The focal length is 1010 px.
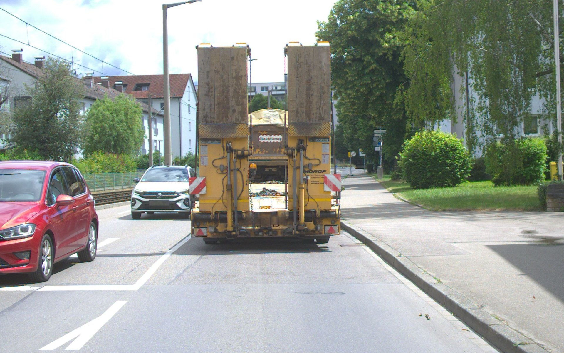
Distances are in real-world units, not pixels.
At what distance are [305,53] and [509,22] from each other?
1359 cm

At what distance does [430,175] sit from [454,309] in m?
34.7

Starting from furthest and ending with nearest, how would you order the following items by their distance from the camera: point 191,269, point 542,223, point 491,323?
point 542,223, point 191,269, point 491,323

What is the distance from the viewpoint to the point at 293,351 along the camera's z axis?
339 inches

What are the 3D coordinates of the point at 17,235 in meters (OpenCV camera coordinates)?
(-3.38, 0.80, 12.96)

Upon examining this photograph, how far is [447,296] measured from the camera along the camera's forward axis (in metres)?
11.3

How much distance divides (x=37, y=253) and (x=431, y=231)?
1020 centimetres

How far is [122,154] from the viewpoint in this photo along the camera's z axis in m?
77.5

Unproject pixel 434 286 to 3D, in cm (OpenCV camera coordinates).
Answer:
(187, 136, 1217)

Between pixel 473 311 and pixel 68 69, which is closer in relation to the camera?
pixel 473 311

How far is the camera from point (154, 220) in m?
29.0

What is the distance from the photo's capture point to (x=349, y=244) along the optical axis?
19.7 meters

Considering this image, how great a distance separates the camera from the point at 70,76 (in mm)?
62686

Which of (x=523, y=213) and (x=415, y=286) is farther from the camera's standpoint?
(x=523, y=213)

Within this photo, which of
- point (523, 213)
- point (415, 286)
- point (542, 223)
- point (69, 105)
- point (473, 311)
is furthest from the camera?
point (69, 105)

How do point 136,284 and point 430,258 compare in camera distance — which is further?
point 430,258

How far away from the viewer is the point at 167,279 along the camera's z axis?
1378 cm

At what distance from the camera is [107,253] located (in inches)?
636

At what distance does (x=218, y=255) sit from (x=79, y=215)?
132 inches

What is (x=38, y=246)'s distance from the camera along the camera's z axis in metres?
12.9

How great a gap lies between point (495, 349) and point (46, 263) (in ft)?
21.3

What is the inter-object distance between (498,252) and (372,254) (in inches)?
93.2

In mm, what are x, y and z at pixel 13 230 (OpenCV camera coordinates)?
(-3430, 734, 12930)
